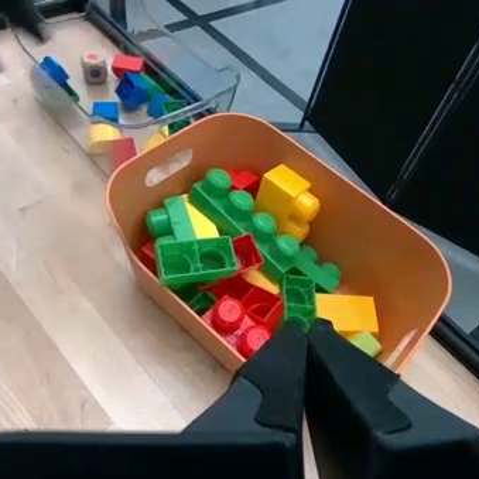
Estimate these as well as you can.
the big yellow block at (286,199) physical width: 61 mm
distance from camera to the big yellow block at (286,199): 440 mm
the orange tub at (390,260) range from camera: 429 mm
